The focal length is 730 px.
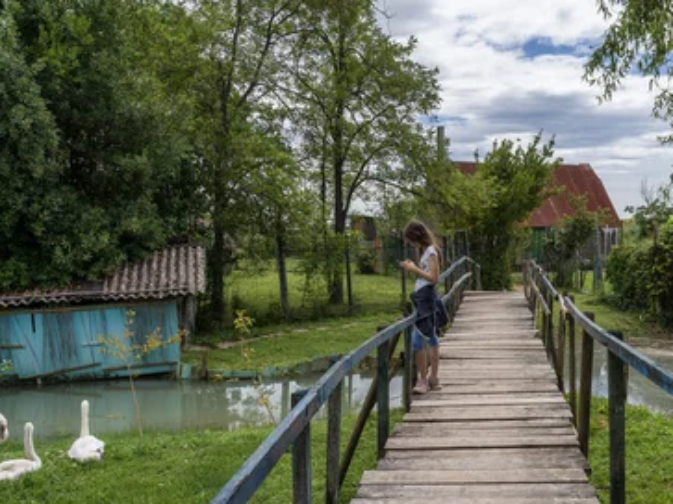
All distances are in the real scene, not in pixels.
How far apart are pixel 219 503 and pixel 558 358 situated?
20.8 feet

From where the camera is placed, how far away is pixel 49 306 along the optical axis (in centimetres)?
1588

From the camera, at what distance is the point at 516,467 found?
4437 mm

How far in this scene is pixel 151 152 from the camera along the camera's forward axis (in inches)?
708

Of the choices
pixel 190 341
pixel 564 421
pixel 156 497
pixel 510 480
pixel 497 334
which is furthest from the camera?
pixel 190 341

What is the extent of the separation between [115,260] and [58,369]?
2667mm

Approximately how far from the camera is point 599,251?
91.9 ft

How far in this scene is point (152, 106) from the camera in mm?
17962

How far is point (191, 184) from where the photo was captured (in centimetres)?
1972

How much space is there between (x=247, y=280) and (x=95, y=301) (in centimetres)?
1499

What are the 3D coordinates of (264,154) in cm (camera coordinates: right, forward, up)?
(-197, 2073, 269)

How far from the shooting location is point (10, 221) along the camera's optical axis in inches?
628

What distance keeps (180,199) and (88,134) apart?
8.74 ft

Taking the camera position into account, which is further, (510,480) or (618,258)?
(618,258)

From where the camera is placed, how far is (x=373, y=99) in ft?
78.3

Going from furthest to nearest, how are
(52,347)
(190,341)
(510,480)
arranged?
1. (190,341)
2. (52,347)
3. (510,480)

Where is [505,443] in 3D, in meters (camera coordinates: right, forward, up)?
(1.17, 4.96, -1.34)

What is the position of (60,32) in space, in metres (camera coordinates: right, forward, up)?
(-6.09, 17.16, 4.87)

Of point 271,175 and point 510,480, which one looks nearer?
point 510,480

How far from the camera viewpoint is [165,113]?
18378mm

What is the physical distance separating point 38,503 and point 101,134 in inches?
473

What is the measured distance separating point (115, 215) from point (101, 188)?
3.87ft
